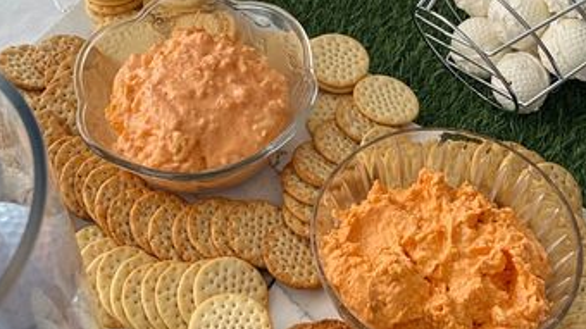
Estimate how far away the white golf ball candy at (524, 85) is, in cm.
104.3
